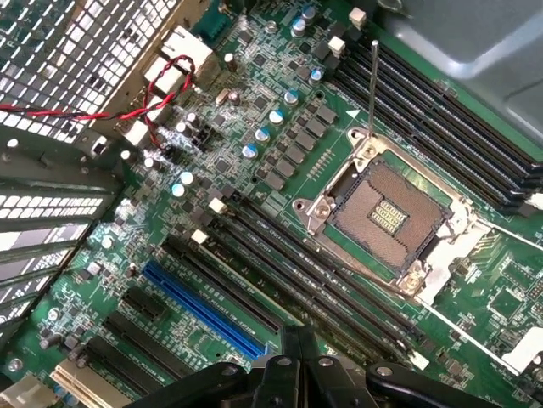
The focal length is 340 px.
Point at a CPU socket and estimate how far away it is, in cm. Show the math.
Location: (386, 213)
Opposite edges: (350, 267), (428, 168)
Size in pixels = √((428 − 350)² + (267 − 168)²) = 126 px
Actual size ≈ 7.9 cm
Depth = focal length × actual size / size in pixels = 340 × 7.9 / 126 = 21.3 cm
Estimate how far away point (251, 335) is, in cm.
21.4
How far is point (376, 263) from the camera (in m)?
0.211
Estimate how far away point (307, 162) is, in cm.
21.1
